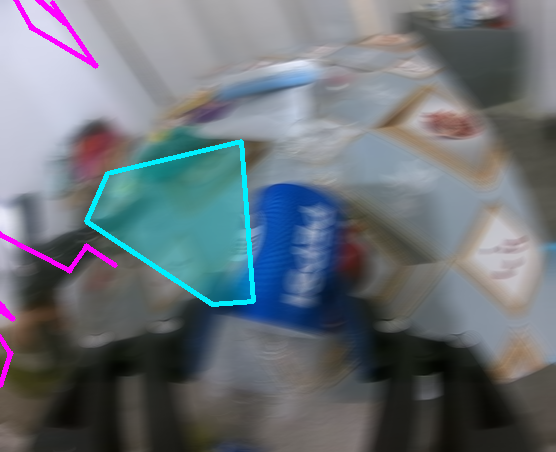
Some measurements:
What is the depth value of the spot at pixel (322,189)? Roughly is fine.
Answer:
Looks like 13 cm.
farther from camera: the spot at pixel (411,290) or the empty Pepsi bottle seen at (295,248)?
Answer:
That would be the spot at pixel (411,290).
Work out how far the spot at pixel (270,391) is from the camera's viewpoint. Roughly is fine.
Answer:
It's about 9 cm away.
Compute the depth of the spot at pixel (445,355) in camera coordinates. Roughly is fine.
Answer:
6 cm from the camera.
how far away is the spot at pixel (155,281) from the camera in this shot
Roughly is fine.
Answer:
The depth is 23 cm.
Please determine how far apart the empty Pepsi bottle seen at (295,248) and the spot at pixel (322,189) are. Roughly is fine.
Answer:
Just about 4 cm.
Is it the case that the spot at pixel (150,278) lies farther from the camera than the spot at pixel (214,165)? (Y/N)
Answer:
N.
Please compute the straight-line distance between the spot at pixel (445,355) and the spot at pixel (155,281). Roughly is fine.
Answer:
Estimated: 25 cm.
